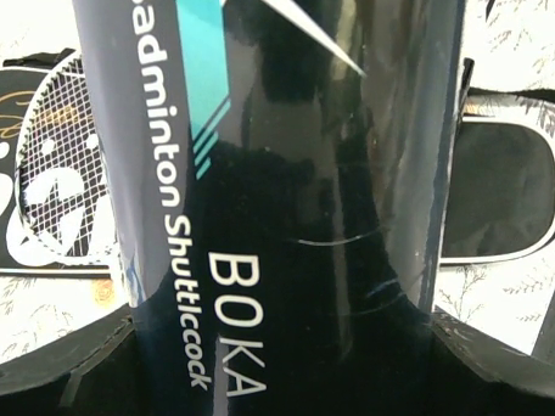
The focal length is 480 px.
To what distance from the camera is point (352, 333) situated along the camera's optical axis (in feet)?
0.243

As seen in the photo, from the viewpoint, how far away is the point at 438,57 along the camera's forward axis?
66 millimetres

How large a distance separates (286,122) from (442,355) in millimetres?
58

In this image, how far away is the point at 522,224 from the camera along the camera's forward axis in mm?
293

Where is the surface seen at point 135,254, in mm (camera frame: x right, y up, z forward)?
(-23, -8, 79)

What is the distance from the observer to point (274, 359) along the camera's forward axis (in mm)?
74

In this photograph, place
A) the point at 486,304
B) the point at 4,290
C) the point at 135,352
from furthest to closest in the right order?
the point at 4,290, the point at 486,304, the point at 135,352

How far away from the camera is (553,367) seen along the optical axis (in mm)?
79

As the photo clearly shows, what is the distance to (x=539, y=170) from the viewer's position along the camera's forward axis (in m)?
0.299

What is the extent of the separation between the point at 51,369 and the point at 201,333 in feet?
0.091

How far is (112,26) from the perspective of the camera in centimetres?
6.5

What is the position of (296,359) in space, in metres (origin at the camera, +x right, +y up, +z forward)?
(0.003, -0.024, 0.074)

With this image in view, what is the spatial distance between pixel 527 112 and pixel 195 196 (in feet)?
1.106

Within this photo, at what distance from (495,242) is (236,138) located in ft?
0.905

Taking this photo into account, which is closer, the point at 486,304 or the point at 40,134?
the point at 486,304

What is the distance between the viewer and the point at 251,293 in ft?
0.231

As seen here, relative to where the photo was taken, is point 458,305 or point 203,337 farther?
point 458,305

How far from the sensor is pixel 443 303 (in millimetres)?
317

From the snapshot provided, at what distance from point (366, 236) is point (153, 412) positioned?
0.215 feet

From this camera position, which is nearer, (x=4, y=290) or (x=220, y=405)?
(x=220, y=405)

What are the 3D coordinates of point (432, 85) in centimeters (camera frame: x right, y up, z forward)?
(2.2, 1.7, 6.6)

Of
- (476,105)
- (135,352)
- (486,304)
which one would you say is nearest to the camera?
(135,352)

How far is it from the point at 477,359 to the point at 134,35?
0.252 ft
